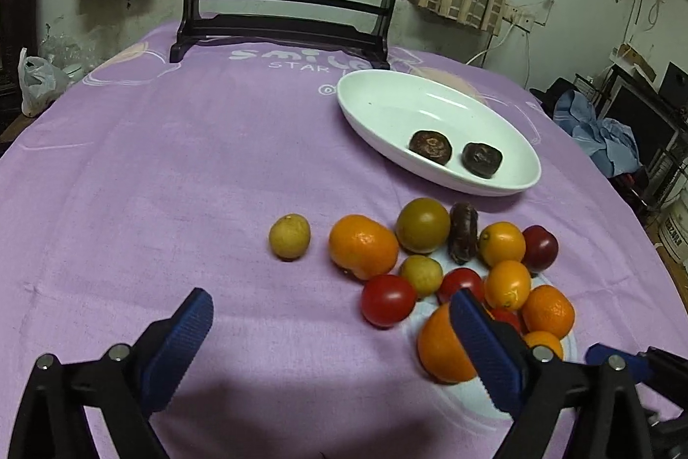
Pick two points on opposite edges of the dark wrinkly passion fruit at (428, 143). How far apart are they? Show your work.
Actual size: about 4.2 cm
Edge pixels: (412, 136), (452, 154)
Apparent size = sqrt((452 - 412)^2 + (154 - 136)^2) = 44 px
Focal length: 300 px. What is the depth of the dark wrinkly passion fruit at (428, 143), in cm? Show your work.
Depth = focal length * actual size / apparent size = 300 * 4.2 / 44 = 28.6 cm
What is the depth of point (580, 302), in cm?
19.4
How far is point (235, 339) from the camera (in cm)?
14.0
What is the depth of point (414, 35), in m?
1.035
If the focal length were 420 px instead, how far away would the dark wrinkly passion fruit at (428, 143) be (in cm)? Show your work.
Depth = focal length * actual size / apparent size = 420 * 4.2 / 44 = 40.1 cm
